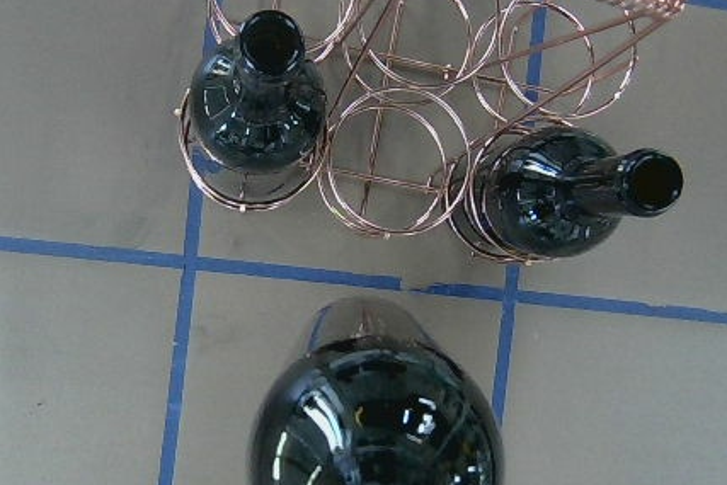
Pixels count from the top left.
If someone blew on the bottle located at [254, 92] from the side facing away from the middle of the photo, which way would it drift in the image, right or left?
Right.

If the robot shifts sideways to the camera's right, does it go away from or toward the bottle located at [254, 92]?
Away from.

